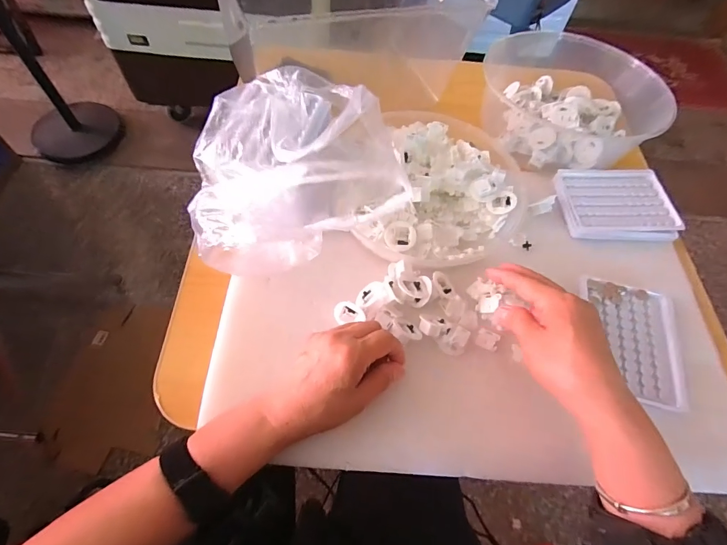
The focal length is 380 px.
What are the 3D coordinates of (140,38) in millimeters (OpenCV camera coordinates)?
(-669, -695, 1168)

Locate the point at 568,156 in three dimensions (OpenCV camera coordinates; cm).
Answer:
(27.1, -15.1, 51.7)

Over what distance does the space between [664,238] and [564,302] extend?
0.273m

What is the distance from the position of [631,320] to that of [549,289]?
0.538ft

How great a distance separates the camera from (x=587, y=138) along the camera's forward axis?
1.663ft

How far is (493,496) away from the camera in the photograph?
0.932m

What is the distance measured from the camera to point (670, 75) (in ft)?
6.047

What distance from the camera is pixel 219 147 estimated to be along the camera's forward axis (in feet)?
1.176

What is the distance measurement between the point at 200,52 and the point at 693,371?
1456 mm

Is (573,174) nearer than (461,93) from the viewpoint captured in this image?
Yes

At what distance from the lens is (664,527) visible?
0.779 feet

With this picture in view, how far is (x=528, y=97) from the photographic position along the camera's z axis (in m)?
0.579

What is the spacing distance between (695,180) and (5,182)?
223.1cm

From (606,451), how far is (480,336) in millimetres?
148

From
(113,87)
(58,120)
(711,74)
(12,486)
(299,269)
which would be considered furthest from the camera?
(711,74)

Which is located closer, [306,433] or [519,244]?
[306,433]

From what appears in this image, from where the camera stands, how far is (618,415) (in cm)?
25.5

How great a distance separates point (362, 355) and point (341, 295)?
106 millimetres

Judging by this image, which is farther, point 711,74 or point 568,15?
point 711,74

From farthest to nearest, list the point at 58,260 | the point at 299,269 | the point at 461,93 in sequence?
1. the point at 58,260
2. the point at 461,93
3. the point at 299,269

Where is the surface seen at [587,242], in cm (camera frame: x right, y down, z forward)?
(25.7, -3.3, 44.3)

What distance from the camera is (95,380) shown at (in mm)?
1078

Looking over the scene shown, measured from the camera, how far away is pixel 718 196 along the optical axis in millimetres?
1206
